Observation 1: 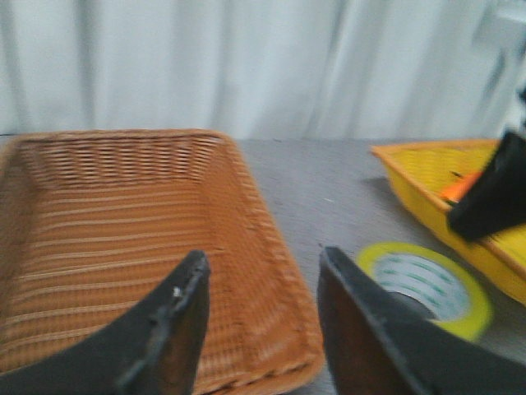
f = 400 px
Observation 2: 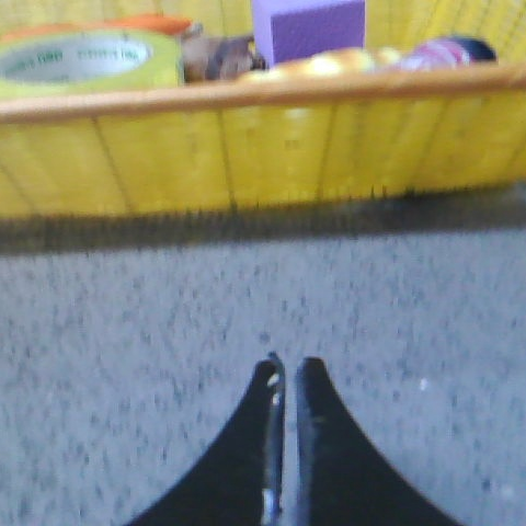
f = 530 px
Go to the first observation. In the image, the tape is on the right.
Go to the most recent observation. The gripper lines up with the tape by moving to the left.
